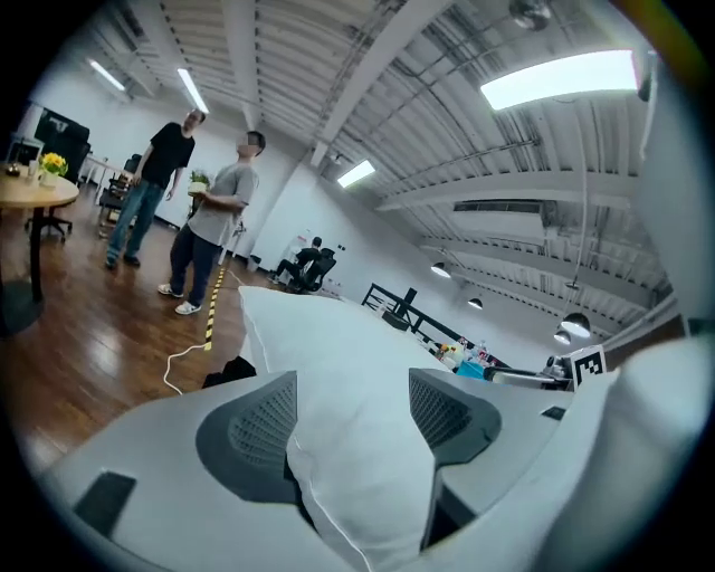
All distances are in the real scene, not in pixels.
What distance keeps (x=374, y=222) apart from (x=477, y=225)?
2.639m

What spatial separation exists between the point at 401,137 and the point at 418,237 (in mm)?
3450

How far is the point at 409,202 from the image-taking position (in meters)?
3.050

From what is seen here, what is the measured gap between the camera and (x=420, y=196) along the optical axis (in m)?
2.803

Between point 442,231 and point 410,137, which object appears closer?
point 410,137

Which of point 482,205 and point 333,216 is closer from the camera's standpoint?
point 482,205

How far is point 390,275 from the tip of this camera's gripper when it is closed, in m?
5.090

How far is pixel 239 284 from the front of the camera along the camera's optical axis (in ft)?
7.684

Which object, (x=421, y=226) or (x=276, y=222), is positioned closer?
(x=276, y=222)

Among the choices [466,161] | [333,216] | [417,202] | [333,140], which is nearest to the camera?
[466,161]

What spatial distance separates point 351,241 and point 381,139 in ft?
8.446

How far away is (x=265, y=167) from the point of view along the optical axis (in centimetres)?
308.3

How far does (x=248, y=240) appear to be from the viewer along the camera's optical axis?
11.282ft

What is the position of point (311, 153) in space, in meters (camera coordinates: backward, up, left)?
(-3.239, 2.943, 1.060)

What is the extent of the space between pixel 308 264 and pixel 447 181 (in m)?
2.857

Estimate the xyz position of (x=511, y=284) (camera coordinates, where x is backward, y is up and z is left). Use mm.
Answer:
(-3809, -70, -4362)

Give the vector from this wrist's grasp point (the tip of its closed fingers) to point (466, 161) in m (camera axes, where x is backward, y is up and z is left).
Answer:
(-1.606, 1.653, -1.434)

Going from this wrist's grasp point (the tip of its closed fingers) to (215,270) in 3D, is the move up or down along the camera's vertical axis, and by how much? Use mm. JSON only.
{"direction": "up", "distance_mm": 226}

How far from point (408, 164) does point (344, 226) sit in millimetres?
2175

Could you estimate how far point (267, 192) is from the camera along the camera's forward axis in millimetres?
3297

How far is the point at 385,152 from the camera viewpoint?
7.862ft

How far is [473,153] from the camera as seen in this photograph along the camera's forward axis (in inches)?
60.43

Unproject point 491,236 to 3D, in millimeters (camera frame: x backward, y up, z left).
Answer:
(-2504, 819, -2392)

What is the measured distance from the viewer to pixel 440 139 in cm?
161.4

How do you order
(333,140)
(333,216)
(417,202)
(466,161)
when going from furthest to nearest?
1. (333,216)
2. (417,202)
3. (333,140)
4. (466,161)

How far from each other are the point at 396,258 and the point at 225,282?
429.6 centimetres

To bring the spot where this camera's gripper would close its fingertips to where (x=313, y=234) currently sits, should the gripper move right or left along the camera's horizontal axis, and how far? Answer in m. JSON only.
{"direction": "left", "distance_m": 1.077}
